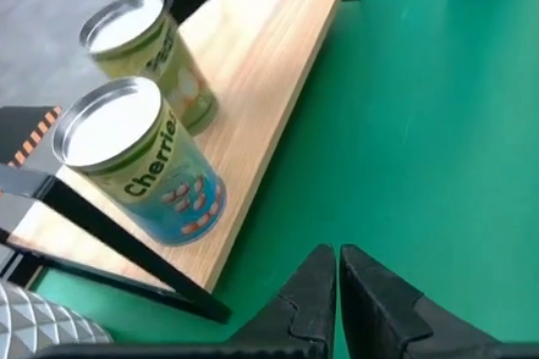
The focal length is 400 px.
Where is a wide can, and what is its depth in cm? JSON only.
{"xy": [121, 139], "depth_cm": 21.0}
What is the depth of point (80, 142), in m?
0.216
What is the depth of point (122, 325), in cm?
31.1
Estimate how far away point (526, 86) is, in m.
0.342
